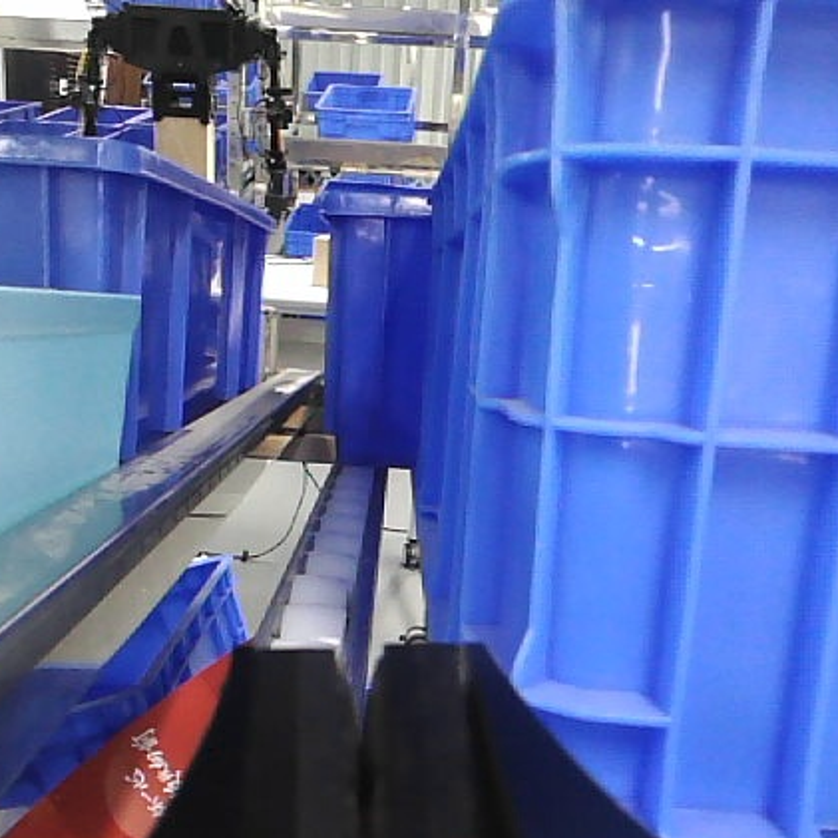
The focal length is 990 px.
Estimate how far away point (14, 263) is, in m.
0.494
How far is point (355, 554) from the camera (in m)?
0.512
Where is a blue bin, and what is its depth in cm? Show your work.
Location: (381, 223)
Edge pixels: (376, 184), (376, 464)
Size in the image = 464 - 184 = 280 px
Physical size: about 18.8 cm
Distance = focal length * physical size / size in the image = 990 * 18.8 / 280 = 66.5 cm
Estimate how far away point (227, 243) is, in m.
0.679
